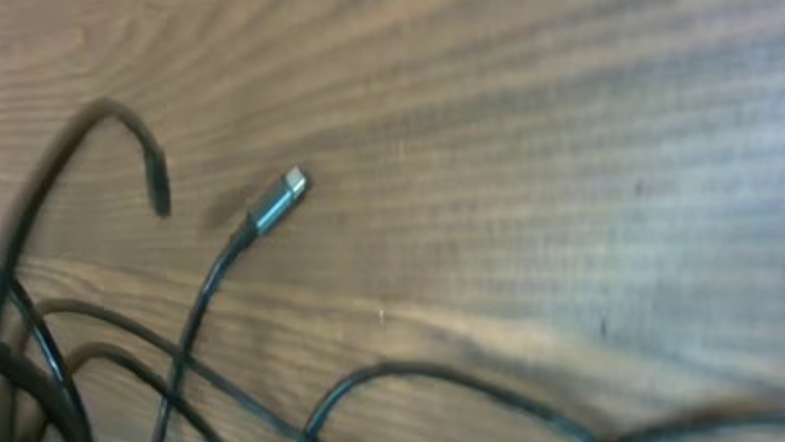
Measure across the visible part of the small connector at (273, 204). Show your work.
Real span ≈ 3.1 cm
Edges: (253, 225), (305, 173)
Apparent span = sqrt((305 - 253)^2 + (225 - 173)^2) = 74 px
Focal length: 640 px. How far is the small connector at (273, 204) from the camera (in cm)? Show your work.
Depth = focal length * real span / apparent span = 640 * 3.1 / 74 = 26.8 cm
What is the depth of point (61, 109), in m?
0.339
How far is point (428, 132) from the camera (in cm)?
22.0
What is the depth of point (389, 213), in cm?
22.6
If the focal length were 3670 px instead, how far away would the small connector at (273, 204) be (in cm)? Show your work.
Depth = focal length * real span / apparent span = 3670 * 3.1 / 74 = 153.7 cm
